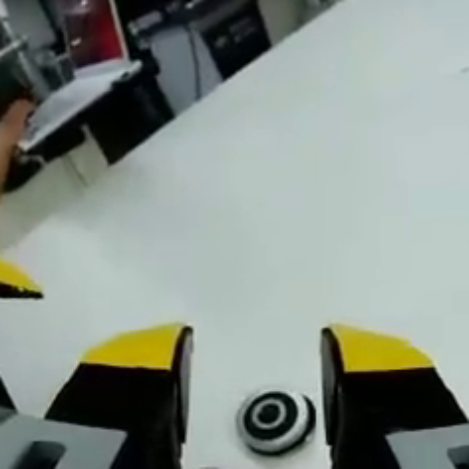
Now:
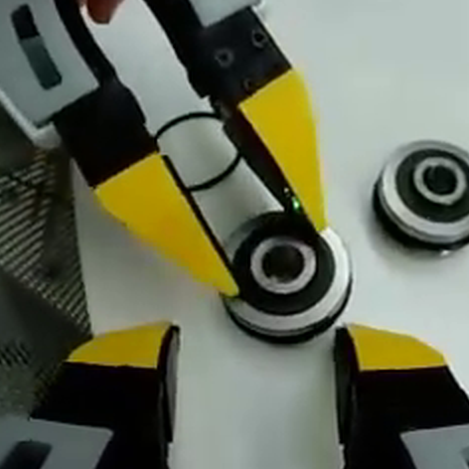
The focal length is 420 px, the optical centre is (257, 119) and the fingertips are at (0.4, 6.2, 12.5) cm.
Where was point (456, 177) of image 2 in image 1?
[278, 407]
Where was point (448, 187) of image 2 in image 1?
[275, 415]
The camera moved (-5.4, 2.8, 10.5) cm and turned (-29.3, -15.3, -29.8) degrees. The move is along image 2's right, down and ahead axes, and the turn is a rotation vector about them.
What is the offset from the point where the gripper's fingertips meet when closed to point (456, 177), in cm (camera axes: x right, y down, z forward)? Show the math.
In image 1: (278, 407)
Lens distortion: too large to triangulate
Depth by eye ≈ 13.4 cm
Right of the camera ≈ 6.9 cm
Down from the camera ≈ 2.0 cm
Offset = (right, down, depth) - fingertips = (6.9, 2.0, 13.4) - (0.4, 6.2, 12.5) = (6.5, -4.2, 0.9) cm
Between the fingers? no
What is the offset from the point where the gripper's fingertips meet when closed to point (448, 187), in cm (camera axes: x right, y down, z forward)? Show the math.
In image 1: (275, 415)
Lens distortion: too large to triangulate
Depth by eye ≈ 13.4 cm
Right of the camera ≈ 6.6 cm
Down from the camera ≈ 2.4 cm
Offset = (right, down, depth) - fingertips = (6.6, 2.4, 13.4) - (0.4, 6.2, 12.5) = (6.2, -3.8, 0.9) cm
Between the fingers? no
